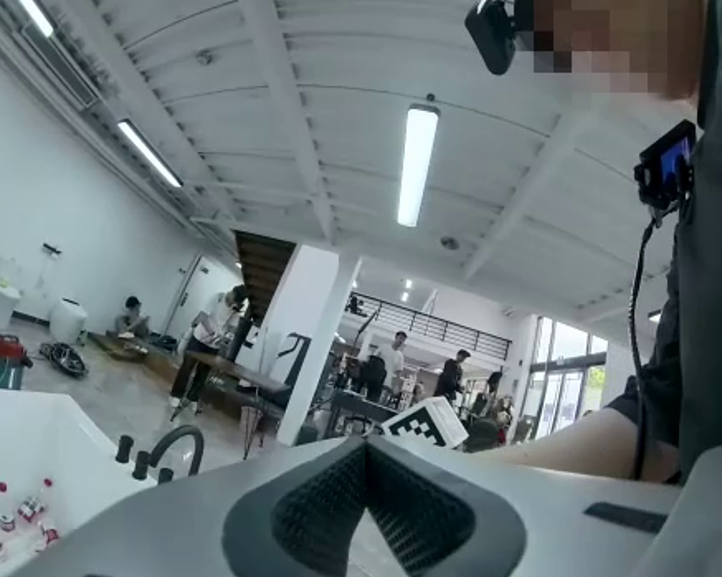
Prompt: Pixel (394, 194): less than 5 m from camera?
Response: yes

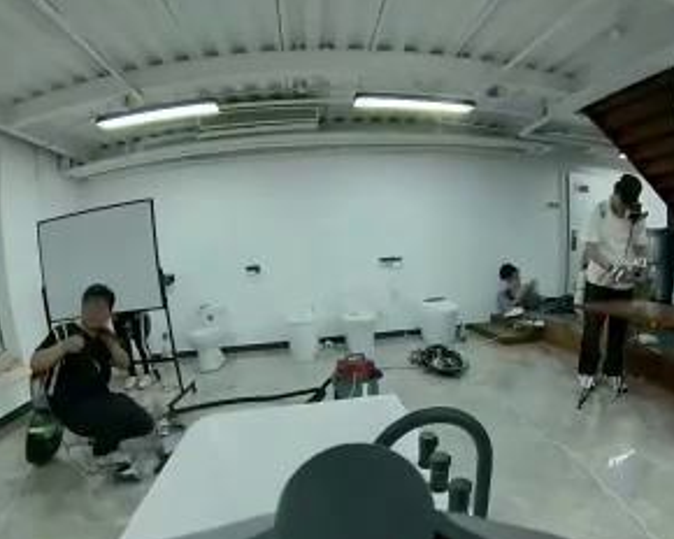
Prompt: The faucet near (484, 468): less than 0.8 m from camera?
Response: yes

